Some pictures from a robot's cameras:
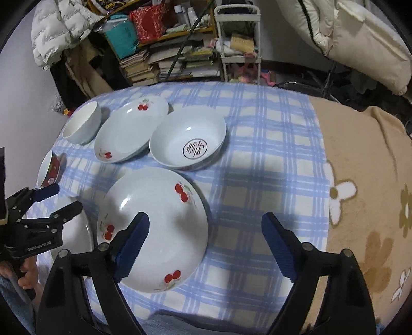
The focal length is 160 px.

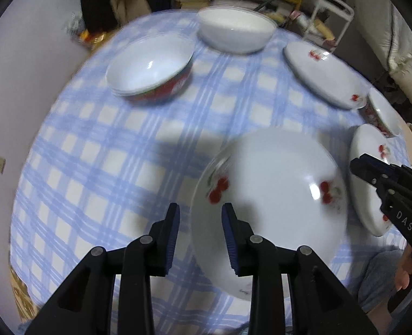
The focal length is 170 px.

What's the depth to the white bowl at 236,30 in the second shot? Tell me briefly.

The depth is 17.0 centimetres.

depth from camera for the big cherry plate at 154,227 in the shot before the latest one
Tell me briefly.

Estimated at 22.0 centimetres.

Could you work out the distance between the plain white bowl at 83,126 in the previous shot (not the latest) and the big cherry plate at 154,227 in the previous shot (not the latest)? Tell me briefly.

The distance is about 29.5 centimetres.

